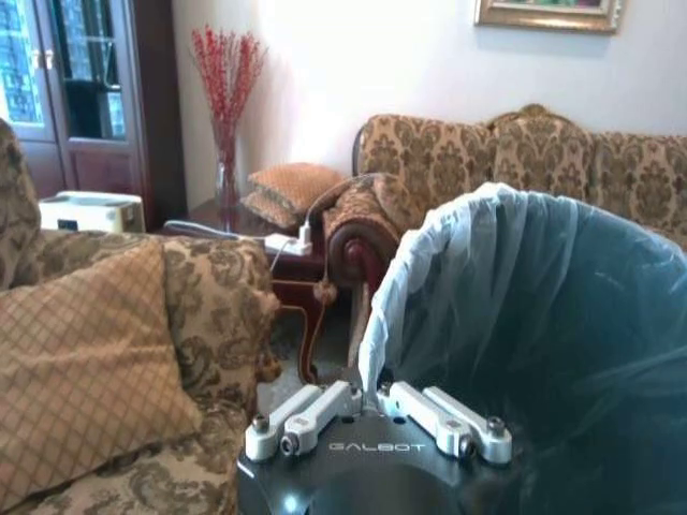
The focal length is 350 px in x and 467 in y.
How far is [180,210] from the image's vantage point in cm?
220.3

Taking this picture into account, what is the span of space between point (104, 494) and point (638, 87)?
2787 mm

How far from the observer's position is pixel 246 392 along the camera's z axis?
885mm

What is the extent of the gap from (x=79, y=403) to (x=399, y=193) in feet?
3.81

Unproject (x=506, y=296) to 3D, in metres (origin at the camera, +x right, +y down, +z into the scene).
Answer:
(0.113, 0.020, 0.250)

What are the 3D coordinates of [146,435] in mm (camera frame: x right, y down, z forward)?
(-406, 264, 690)

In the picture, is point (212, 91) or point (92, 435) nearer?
point (92, 435)

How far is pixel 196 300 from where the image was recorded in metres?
0.89

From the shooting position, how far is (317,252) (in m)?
1.50

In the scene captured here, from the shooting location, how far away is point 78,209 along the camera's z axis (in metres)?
1.56

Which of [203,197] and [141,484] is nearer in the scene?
[141,484]

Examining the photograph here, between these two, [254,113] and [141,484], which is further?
[254,113]

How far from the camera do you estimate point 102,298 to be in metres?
0.79

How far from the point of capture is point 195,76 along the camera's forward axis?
2.12 m

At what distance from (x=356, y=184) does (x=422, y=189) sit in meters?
0.36

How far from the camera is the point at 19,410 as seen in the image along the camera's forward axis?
24.47 inches

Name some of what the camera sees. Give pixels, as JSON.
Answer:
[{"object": "trash bin", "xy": [558, 323]}]

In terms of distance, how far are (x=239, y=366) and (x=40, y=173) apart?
5.819 ft
